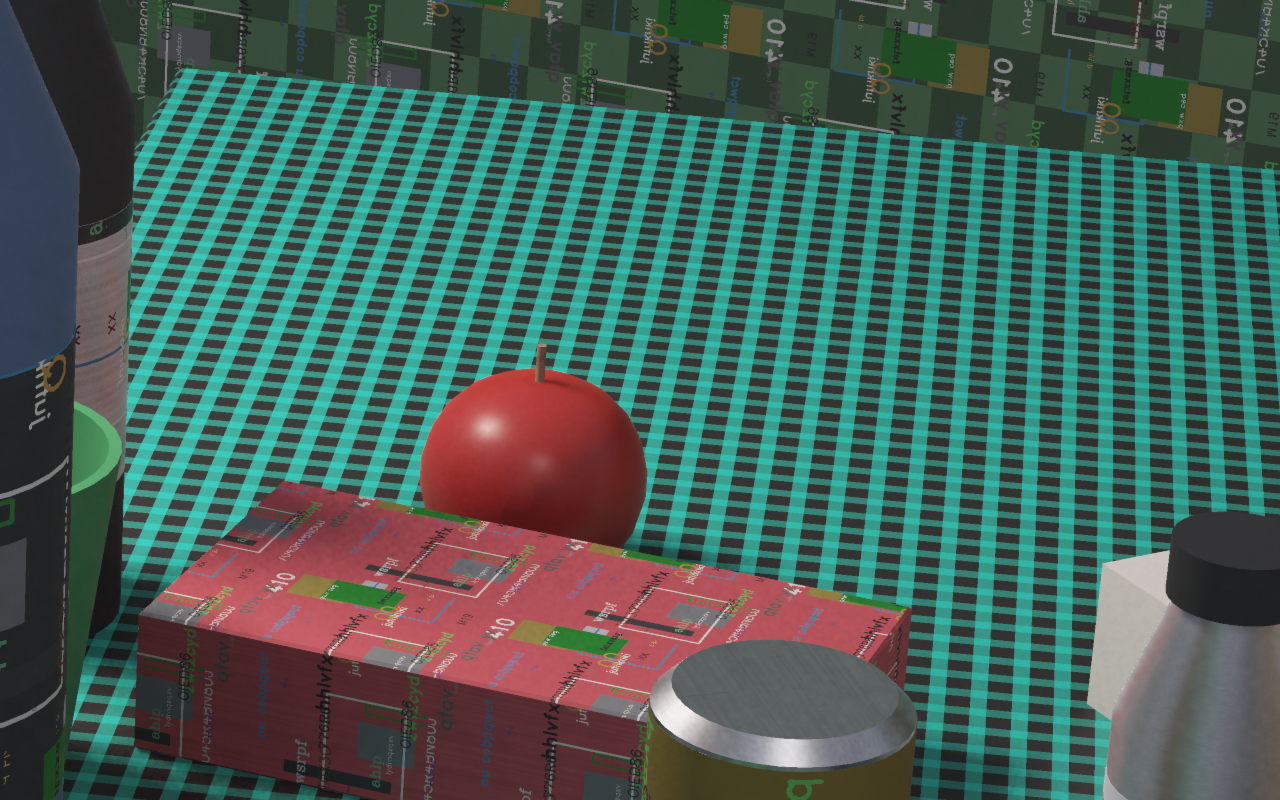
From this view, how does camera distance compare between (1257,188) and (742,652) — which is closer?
(742,652)

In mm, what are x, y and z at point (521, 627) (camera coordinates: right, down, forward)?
(-29, 56, 1244)

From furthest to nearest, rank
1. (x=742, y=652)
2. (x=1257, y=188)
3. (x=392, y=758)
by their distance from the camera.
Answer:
(x=1257, y=188) → (x=392, y=758) → (x=742, y=652)

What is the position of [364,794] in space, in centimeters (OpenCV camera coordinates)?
(-6.7, 9.6, 123.4)

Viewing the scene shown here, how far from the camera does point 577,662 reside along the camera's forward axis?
122.7 cm

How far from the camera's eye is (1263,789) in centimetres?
106.5

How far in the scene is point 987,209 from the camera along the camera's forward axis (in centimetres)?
165.4

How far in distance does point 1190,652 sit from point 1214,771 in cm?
2.5

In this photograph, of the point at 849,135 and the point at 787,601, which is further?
the point at 849,135

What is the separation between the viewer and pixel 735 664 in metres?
1.007

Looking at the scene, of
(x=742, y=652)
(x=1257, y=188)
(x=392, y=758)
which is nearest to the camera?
(x=742, y=652)

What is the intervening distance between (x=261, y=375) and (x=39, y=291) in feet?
1.321

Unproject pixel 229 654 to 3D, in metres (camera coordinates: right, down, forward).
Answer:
(-0.100, 0.062, 1.233)

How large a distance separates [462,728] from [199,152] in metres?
0.474

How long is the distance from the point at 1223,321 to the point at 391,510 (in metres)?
0.369

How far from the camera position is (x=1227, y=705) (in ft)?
3.483

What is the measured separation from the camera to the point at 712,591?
1271mm

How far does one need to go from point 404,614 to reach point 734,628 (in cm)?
8.2

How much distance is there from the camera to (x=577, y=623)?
4.095 feet

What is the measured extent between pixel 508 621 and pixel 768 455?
0.719 ft

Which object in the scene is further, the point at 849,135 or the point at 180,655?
the point at 849,135

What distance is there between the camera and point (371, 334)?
4.974 ft

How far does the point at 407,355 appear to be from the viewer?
1.503m
